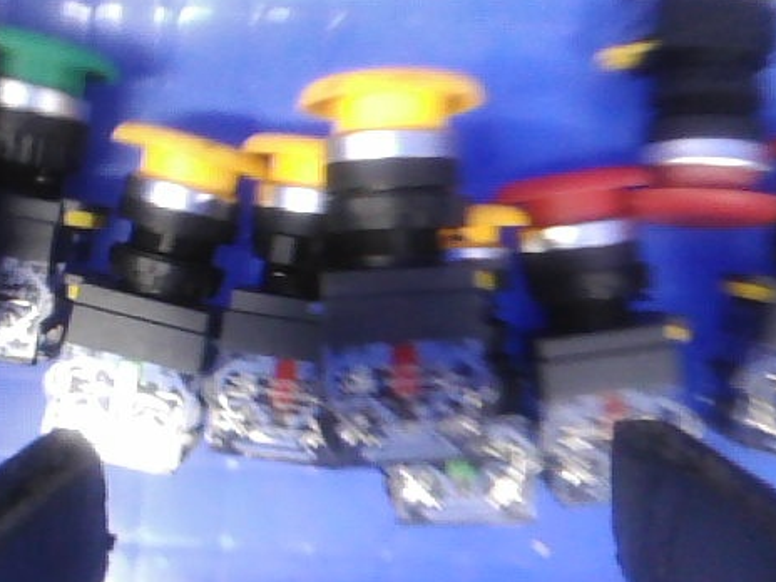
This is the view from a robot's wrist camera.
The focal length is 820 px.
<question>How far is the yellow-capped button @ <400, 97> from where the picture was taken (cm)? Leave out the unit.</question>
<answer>16.4</answer>
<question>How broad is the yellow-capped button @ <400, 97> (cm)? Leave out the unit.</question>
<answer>1.2</answer>
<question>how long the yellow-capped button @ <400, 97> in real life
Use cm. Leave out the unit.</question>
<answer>3.8</answer>
